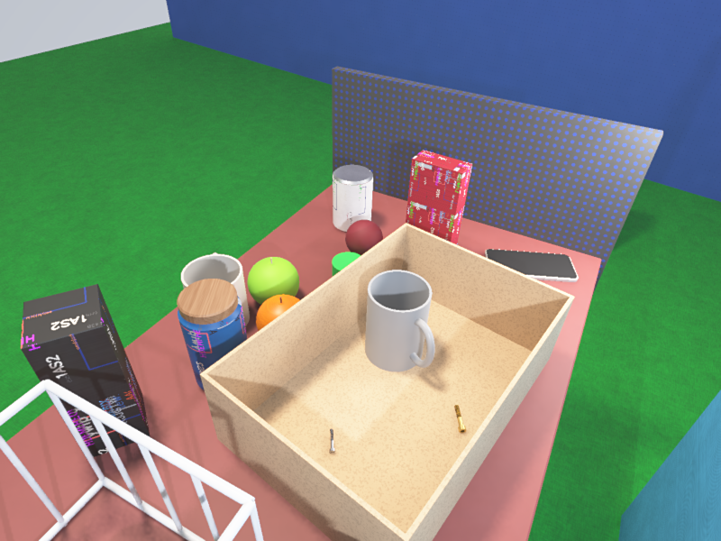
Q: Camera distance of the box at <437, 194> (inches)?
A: 30.0 inches.
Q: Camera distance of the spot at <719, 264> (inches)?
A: 83.8 inches.
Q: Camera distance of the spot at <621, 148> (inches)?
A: 30.3 inches.
